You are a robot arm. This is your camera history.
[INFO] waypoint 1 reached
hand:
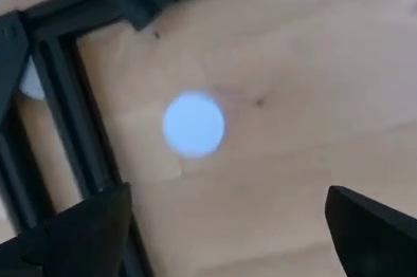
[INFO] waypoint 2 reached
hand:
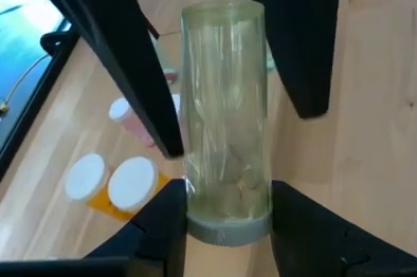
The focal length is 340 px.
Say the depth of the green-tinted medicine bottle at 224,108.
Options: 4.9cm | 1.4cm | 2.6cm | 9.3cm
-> 9.3cm
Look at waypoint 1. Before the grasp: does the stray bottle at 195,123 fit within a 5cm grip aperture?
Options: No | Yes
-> Yes
